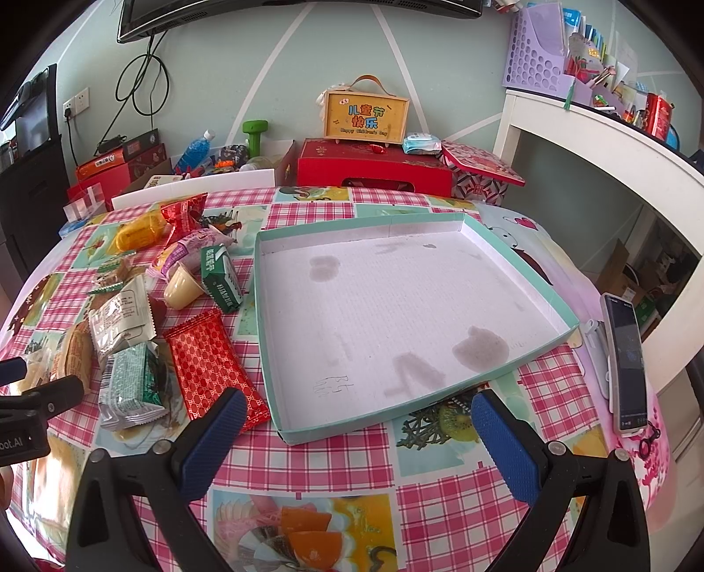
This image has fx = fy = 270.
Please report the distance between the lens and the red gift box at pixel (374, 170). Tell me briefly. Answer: Depth: 0.506 m.
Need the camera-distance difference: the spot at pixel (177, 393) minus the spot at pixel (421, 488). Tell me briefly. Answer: By about 0.029 m.
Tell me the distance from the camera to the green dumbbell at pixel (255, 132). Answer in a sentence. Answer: It's roughly 0.575 m from the lens.
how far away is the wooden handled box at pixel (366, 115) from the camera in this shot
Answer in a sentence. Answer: The wooden handled box at pixel (366, 115) sits about 0.543 m away.
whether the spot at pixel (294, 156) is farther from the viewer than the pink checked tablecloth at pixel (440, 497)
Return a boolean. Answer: True
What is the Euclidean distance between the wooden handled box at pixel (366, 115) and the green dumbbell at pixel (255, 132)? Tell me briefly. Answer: Just about 0.297 m.
